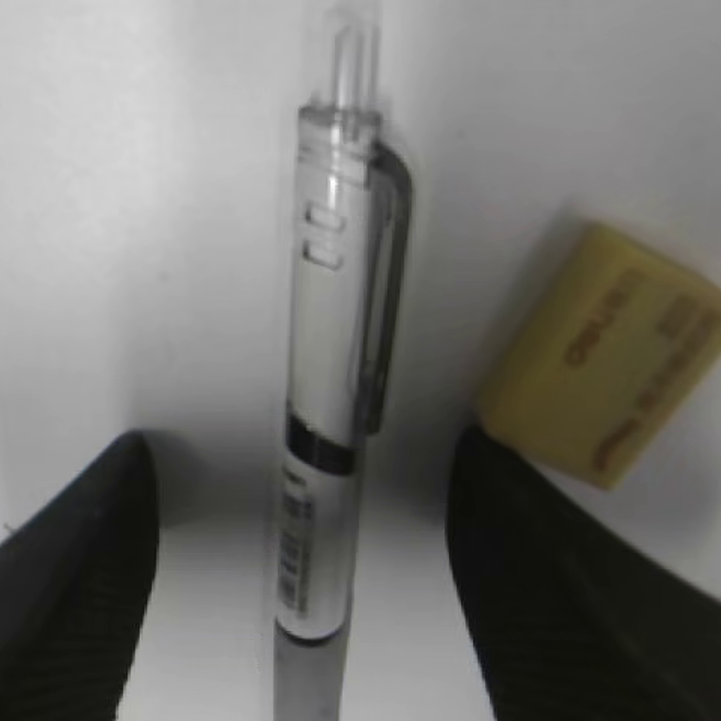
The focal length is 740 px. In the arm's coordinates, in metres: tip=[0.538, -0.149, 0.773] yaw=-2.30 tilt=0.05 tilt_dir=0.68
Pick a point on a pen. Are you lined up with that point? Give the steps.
Pen: at (352, 184)
Spot straight below the gripper: (307, 487)
Gap right in the image ≈ 0.006 m
Gap up in the image ≈ 0.053 m
Image right, in the arm's axes = (cos(yaw), sin(yaw)) = (cos(-2.30), sin(-2.30)) = (-0.666, -0.746)
Image up, in the arm's axes = (-sin(yaw), cos(yaw)) = (0.746, -0.666)
Move = gap right * image right + gap up * image up = 0.006 * (-0.666, -0.746) + 0.053 * (0.746, -0.666) = (0.036, -0.040) m
Goal = tip + move = (0.538, -0.149) + (0.036, -0.040) = (0.574, -0.189) m
Distance to move = sqrt(0.036^2 + (-0.040)^2) = 0.054 m
Lined up (within 0.02 m)? 0.054 >= 0.02, so no
